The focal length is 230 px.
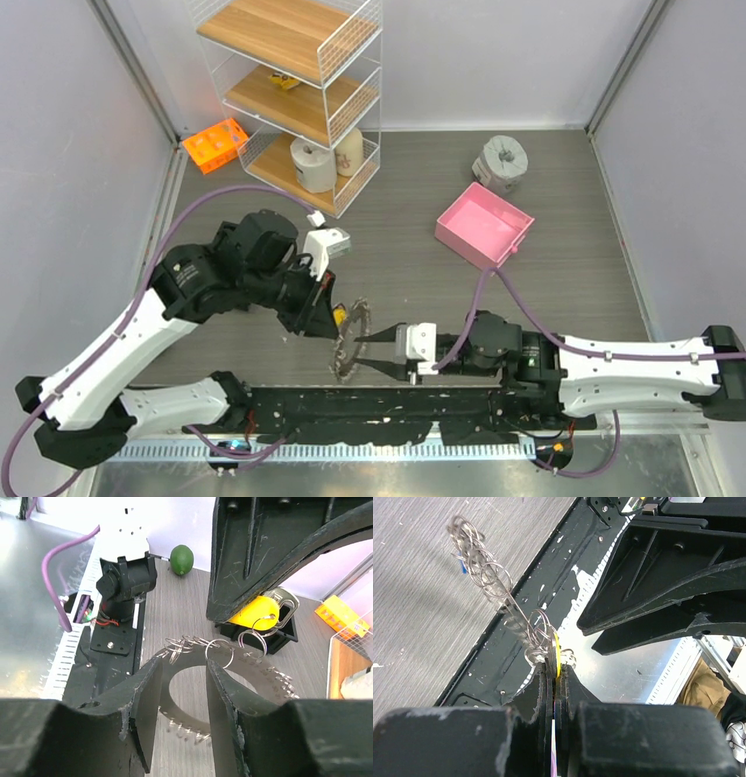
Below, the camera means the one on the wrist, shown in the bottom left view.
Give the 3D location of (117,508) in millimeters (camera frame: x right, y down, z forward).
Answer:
(-95, -176, 310)

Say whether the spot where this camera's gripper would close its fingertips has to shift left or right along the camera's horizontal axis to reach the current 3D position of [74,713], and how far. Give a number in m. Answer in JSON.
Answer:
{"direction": "left", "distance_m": 0.018}

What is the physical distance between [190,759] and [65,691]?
22.1 cm

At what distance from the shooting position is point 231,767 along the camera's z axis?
7.6cm

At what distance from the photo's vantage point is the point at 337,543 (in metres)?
0.136

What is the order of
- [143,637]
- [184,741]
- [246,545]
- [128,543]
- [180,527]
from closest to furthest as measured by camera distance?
[246,545]
[128,543]
[184,741]
[143,637]
[180,527]

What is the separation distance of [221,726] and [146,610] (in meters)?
0.442

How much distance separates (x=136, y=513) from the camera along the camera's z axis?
0.327m

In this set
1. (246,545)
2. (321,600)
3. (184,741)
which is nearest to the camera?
(246,545)

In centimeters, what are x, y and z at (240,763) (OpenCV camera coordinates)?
(1.6, 3.8, 6.7)

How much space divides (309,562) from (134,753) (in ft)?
0.495

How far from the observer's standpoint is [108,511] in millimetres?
310

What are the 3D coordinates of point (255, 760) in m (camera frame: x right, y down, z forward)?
(0.017, 0.030, 0.055)

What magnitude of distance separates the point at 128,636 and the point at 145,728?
0.363 m

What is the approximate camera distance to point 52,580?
46.7cm

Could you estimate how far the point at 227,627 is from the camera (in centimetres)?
52.1

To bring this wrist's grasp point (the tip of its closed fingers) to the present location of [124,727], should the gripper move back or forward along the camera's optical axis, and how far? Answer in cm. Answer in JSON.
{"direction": "back", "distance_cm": 8.4}

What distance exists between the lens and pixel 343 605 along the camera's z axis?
2.465ft

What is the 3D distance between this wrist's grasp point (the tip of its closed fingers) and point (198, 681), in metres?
0.303

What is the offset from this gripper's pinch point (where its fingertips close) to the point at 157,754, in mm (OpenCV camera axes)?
(-42, 160, 194)

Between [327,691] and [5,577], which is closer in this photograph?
[5,577]

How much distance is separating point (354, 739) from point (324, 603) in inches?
31.98

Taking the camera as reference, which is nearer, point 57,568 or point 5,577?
point 5,577

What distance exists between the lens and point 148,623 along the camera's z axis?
48.8 centimetres

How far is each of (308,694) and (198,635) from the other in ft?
0.942

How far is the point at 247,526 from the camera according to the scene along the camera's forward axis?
0.140 metres
